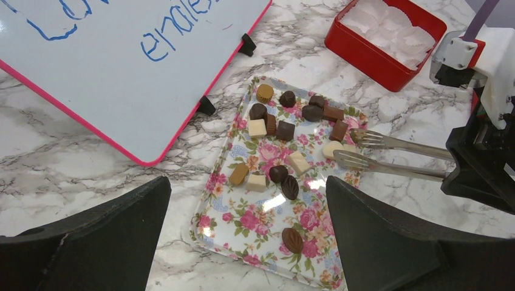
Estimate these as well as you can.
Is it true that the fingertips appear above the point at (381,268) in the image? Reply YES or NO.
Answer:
YES
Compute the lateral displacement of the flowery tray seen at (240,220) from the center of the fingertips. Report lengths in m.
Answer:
left: 0.019
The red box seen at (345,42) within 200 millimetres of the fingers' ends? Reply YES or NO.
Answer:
NO
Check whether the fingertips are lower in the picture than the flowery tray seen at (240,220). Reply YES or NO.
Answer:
NO
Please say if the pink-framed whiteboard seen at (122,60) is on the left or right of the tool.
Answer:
left
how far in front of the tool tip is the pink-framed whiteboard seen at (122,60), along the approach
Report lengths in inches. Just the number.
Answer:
8.0
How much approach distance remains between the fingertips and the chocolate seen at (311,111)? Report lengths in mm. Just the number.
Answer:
243
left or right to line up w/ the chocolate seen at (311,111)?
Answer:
right
